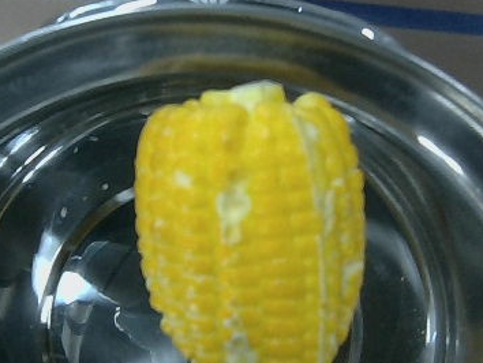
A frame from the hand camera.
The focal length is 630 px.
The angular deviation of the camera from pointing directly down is 7 deg.
